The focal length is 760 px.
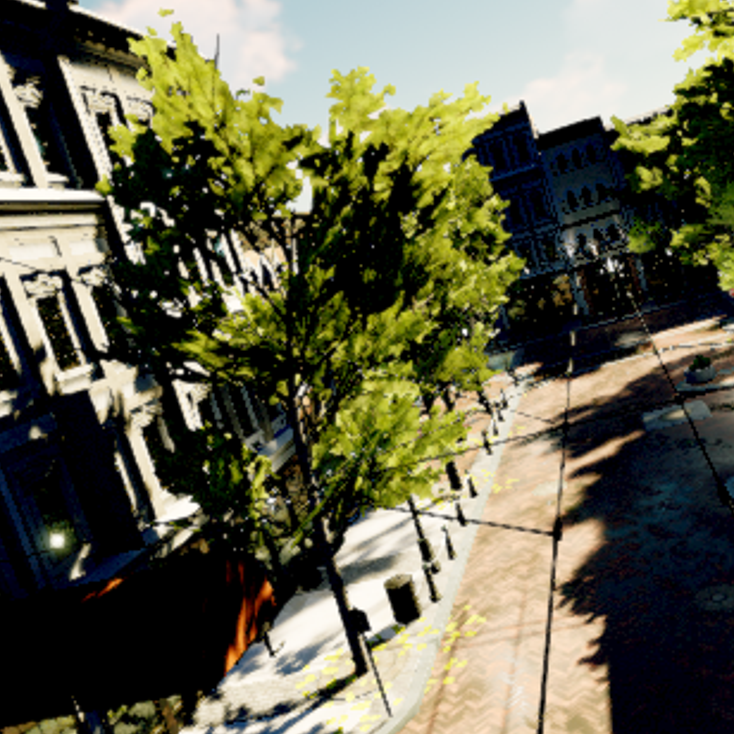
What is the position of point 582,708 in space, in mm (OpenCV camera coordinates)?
(3409, 5296, 11751)

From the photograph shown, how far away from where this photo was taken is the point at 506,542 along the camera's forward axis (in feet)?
61.8

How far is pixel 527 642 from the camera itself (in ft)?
46.4

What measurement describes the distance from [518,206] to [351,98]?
40103 millimetres

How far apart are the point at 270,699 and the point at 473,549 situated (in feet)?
20.5

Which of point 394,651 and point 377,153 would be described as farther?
point 394,651

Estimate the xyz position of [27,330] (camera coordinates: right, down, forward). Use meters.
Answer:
(-5.78, -0.69, 13.99)

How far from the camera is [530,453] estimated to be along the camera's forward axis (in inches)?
987

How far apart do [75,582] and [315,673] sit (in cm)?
500

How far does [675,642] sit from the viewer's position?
1249cm

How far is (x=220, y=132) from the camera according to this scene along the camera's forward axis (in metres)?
12.3

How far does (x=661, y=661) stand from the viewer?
12.2 metres

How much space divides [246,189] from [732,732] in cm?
1089

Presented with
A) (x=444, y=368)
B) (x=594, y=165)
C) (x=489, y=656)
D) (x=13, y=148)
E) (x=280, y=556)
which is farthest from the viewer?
(x=594, y=165)

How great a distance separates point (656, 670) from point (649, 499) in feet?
23.0

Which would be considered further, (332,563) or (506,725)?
(332,563)

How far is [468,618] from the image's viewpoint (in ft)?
51.8

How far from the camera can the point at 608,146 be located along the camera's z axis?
46310mm

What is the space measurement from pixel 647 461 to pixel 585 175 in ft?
102

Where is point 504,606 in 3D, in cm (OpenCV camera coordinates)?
(291, 492, 1575)

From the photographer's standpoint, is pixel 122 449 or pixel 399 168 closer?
pixel 399 168

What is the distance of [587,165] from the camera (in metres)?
46.0

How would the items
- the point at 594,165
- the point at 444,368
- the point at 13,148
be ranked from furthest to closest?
the point at 594,165, the point at 444,368, the point at 13,148
